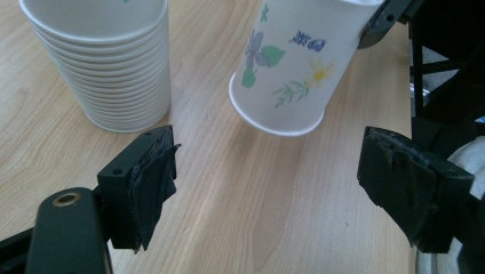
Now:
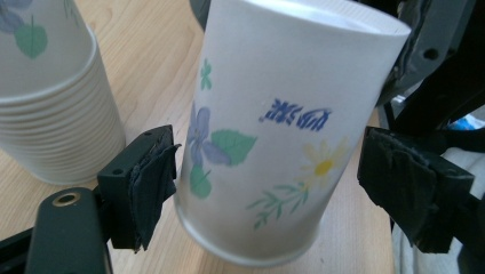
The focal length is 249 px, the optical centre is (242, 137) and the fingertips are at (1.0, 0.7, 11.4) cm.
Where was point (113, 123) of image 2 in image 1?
[166, 79]
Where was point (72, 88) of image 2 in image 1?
[143, 38]
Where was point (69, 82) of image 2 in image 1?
[141, 32]
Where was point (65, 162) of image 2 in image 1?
[124, 109]
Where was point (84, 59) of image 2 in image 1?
[156, 13]
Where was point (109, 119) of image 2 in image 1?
[164, 73]
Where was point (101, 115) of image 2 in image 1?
[160, 68]
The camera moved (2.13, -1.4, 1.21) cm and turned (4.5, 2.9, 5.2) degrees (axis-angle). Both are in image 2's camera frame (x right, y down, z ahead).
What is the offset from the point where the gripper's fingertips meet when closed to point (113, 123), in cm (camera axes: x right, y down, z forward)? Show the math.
Same point in image 1: (166, 79)
Lens distortion: small
Corrected for the turn = (166, 79) rotated by (-4.5, -2.9, -5.2) degrees = (149, 106)
Disparity in x = 149 - 113 = 36 px
Pixels from centre = 149 - 242 = -93 px
Depth = (focal length * move right - pixels from centre * move ahead) / disparity = (249 * 2.13 - (-93) * 1.21) / 36 = (530.37 - (-112.53)) / 36 = 642.9 / 36 = 17.9 cm
Right of the camera = (x - centre x) * depth / focal length = (113 - 242) * 17.9 / 249 = -9.3 cm
Down from the camera = (y - centre y) * depth / focal length = (123 - 137) * 17.9 / 249 = -1.0 cm
Offset = (right, down, depth) - fingertips = (-9.3, -1.0, 17.9) - (1.0, 0.7, 11.4) = (-10.3, -1.7, 6.5) cm
If I closed now, would that point be between the fingertips? no
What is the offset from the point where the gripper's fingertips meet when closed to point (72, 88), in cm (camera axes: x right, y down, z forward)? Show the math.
Same point in image 1: (143, 38)
Lens distortion: small
Corrected for the turn = (143, 38) rotated by (-4.5, -2.9, -5.2) degrees = (123, 68)
Disparity in x = 123 - 72 = 51 px
Pixels from centre = 123 - 242 = -119 px
Depth = (focal length * move right - pixels from centre * move ahead) / disparity = (249 * 2.13 - (-119) * 1.21) / 51 = (530.37 - (-143.99)) / 51 = 674.36 / 51 = 13.2 cm
Right of the camera = (x - centre x) * depth / focal length = (72 - 242) * 13.2 / 249 = -9.0 cm
Down from the camera = (y - centre y) * depth / focal length = (88 - 137) * 13.2 / 249 = -2.6 cm
Offset = (right, down, depth) - fingertips = (-9.0, -2.6, 13.2) - (1.0, 0.7, 11.4) = (-10.0, -3.3, 1.8) cm
If I closed now, would that point be between the fingertips? no
